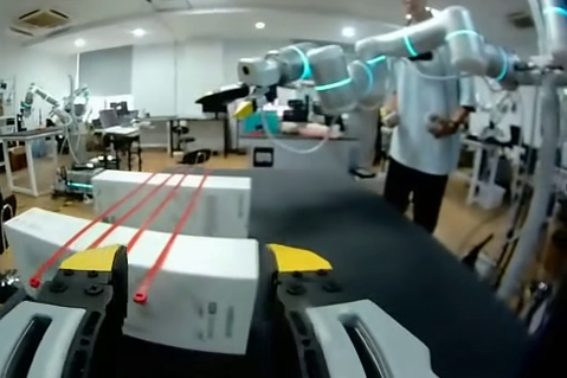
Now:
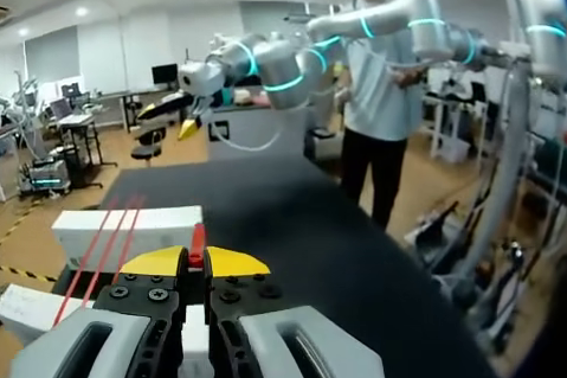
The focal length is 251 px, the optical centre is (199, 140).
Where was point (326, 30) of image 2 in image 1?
[373, 48]
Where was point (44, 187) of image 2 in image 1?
[79, 191]
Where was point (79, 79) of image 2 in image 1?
[129, 98]
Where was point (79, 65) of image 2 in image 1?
[131, 85]
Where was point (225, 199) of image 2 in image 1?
[271, 198]
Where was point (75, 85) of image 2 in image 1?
[124, 103]
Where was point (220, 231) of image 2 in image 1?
[264, 220]
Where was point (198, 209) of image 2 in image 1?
[248, 180]
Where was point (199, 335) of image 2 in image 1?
[249, 267]
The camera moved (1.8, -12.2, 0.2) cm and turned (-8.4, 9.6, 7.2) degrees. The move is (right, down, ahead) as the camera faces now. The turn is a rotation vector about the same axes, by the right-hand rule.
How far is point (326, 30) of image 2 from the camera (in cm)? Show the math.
Same point in image 1: (373, 48)
Lens distortion: too large to triangulate
Estimated depth ~ 72.4 cm
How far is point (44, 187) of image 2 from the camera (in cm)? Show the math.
Same point in image 1: (79, 191)
Lens distortion: too large to triangulate
Estimated depth ~ 232.3 cm
